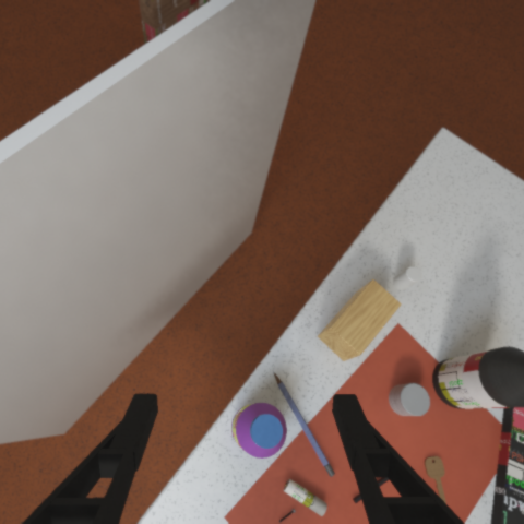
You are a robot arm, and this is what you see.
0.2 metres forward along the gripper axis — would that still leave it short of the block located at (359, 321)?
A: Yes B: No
A
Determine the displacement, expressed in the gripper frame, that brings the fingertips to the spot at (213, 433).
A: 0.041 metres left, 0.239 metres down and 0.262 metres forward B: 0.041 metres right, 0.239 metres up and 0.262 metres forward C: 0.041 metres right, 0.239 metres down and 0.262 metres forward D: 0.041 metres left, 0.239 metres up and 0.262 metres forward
A
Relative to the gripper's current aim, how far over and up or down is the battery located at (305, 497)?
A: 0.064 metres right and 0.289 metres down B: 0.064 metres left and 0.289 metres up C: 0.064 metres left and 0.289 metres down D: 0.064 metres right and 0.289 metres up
A
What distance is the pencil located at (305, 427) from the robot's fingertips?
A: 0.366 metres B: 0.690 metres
A
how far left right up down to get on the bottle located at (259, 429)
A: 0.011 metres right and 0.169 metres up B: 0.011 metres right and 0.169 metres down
B
